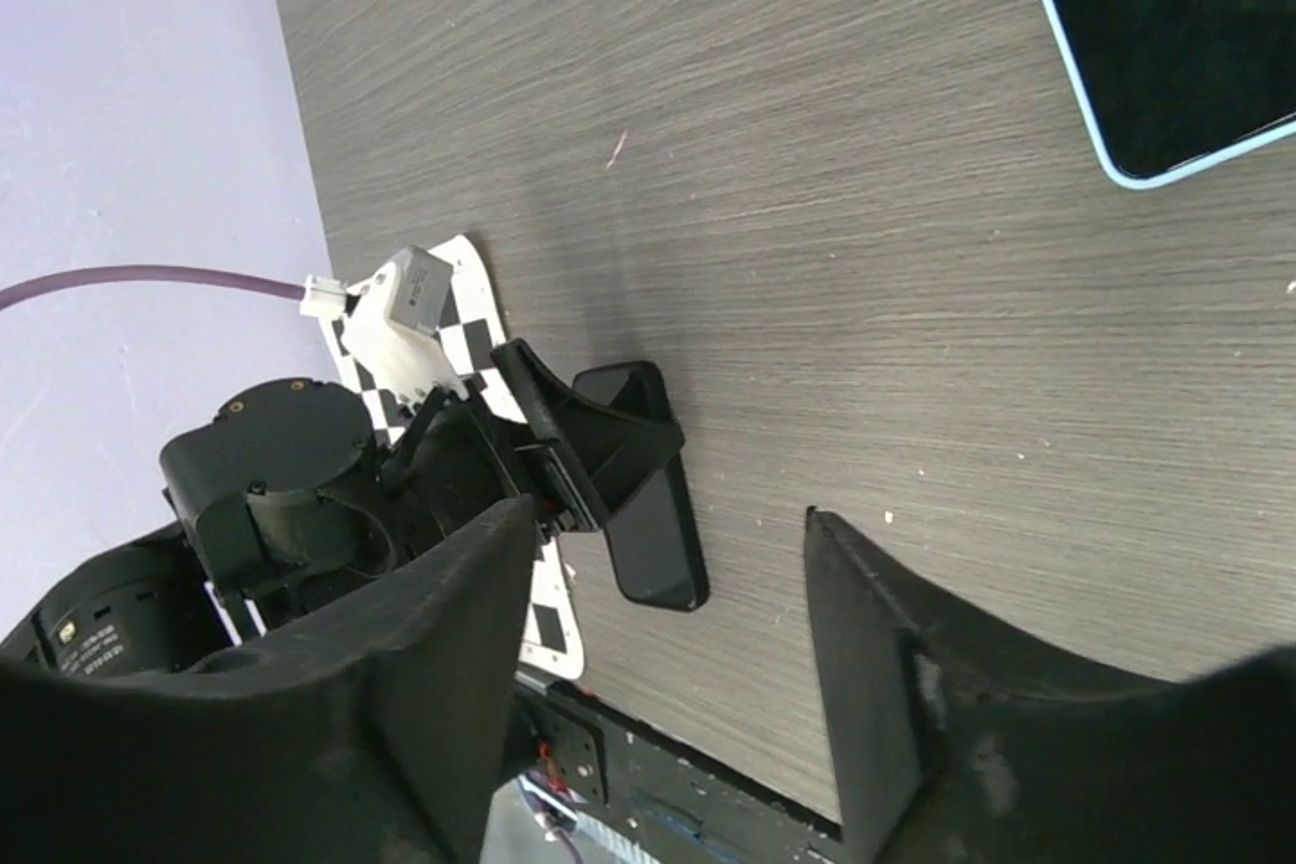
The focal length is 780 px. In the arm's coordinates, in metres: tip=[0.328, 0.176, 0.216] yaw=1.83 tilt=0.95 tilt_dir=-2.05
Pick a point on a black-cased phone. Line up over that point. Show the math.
Black-cased phone: at (652, 522)
Spot straight below the gripper: (1070, 369)
Error right in the image: about -0.220 m
Error up in the image: about -0.128 m
Image right, in the arm's axes = (cos(yaw), sin(yaw)) = (cos(1.83), sin(1.83)) = (-0.256, 0.967)
Image up, in the arm's axes = (-sin(yaw), cos(yaw)) = (-0.967, -0.256)
Move = error right * image right + error up * image up = -0.220 * (-0.256, 0.967) + (-0.128) * (-0.967, -0.256) = (0.180, -0.180) m
Target = tip + move = (0.328, 0.176) + (0.180, -0.180) = (0.508, -0.004) m
Distance to move = sqrt(0.180^2 + (-0.180)^2) = 0.255 m
Already lined up (within 0.02 m)? 0.255 >= 0.02, so no
